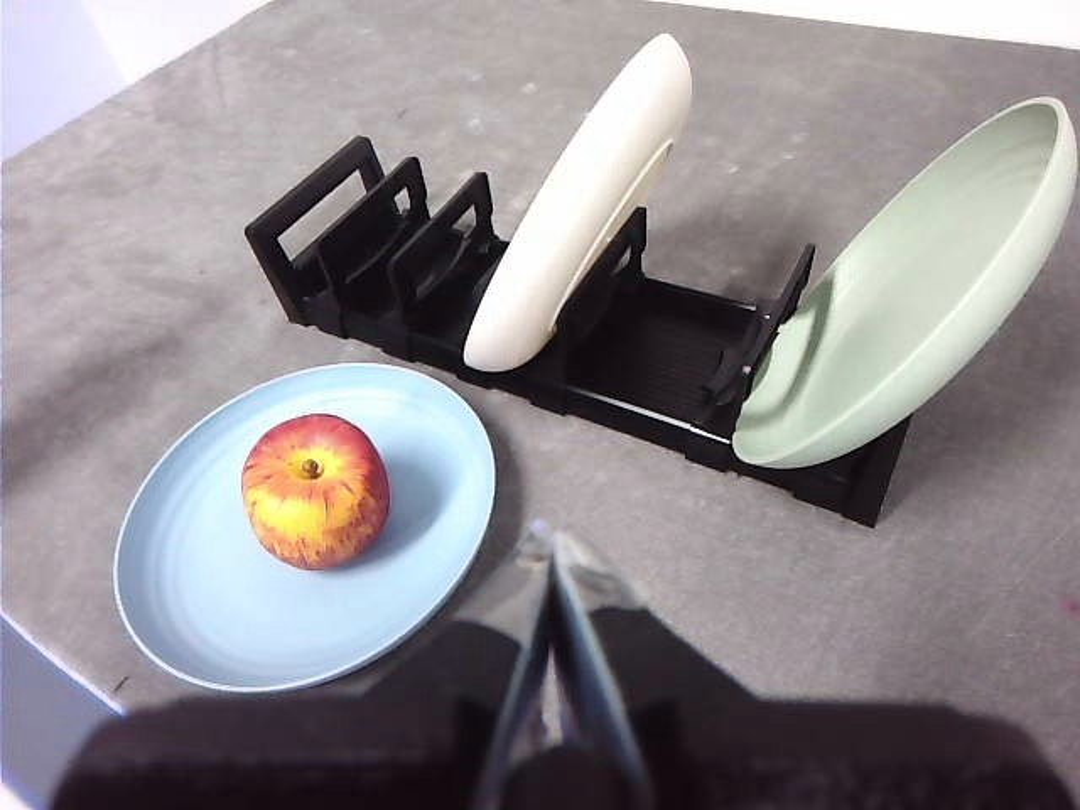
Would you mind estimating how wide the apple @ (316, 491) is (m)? 0.066 m
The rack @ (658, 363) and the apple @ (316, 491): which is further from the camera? the rack
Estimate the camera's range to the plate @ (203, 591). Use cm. 39.1 cm
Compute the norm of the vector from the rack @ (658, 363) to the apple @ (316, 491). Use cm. 21.6 cm
